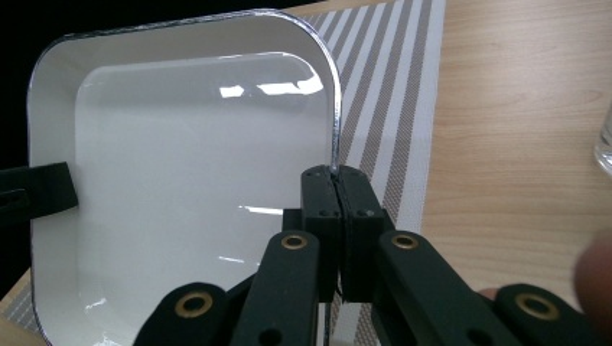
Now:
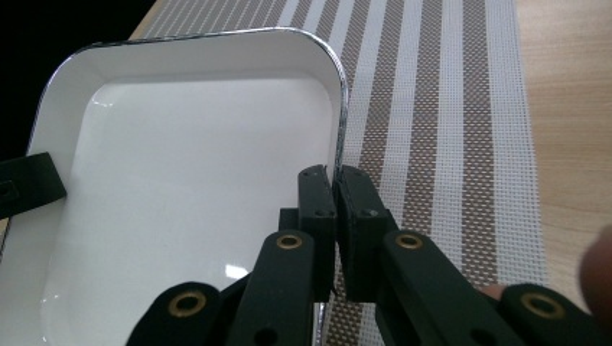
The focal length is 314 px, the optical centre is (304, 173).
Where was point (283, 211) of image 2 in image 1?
on the gripper
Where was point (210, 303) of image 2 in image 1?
on the gripper
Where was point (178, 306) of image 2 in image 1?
on the gripper
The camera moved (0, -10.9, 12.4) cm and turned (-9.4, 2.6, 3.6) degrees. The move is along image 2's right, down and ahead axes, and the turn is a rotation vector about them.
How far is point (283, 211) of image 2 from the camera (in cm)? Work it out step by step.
Match in image 1: it moves with the camera, so can't triangulate
Estimated depth ≈ 8.8 cm
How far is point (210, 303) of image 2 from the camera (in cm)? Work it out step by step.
Match in image 1: it moves with the camera, so can't triangulate
Estimated depth ≈ 5.3 cm
